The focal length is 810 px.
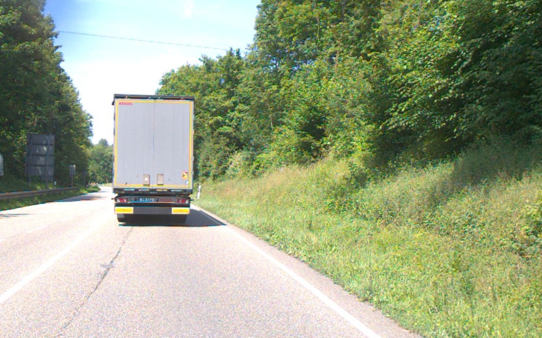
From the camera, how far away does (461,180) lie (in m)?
16.8

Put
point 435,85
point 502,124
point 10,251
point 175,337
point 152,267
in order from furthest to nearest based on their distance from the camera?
point 435,85 > point 502,124 > point 10,251 > point 152,267 > point 175,337

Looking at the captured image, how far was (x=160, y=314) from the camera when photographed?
881 centimetres

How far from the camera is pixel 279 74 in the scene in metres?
66.2

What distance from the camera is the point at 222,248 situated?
690 inches

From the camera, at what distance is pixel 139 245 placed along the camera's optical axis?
17728 millimetres

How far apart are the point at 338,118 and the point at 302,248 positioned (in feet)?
66.7

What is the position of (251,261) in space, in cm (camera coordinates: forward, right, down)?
(1471, -36, 160)

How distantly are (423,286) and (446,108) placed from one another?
10.9 m

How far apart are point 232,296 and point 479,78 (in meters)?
10.7

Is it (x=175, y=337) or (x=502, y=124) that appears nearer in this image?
(x=175, y=337)

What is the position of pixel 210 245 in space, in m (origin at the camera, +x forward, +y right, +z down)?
(18.24, -1.36, 1.64)

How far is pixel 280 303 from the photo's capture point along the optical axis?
9957 millimetres

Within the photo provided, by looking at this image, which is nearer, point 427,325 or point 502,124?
point 427,325

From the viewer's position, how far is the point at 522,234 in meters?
11.8

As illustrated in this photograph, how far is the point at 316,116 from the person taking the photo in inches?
1544

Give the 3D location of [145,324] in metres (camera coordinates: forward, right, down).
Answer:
(8.30, -1.29, 1.53)

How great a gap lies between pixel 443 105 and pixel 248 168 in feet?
133

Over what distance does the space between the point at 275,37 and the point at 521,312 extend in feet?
183

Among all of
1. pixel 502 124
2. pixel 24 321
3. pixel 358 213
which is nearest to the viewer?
pixel 24 321

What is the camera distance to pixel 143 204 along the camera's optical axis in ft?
83.5

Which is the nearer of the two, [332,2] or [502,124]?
[502,124]

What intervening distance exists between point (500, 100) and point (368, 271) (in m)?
8.23
